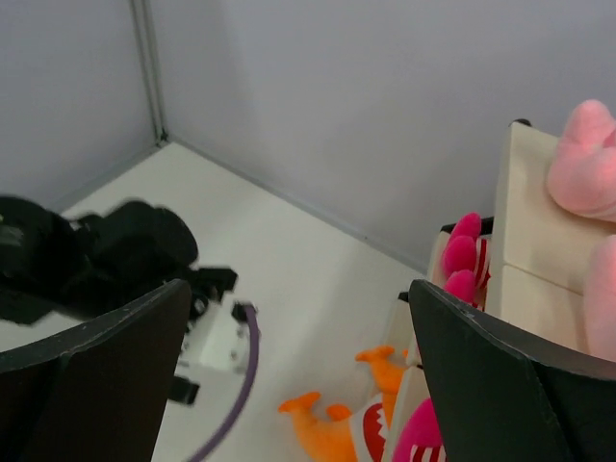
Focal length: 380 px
the orange toy located at (353, 437) forward distance from tips along the gripper's axis: 3.3cm.
the orange toy located at (353, 437) left or right of hand: Right.
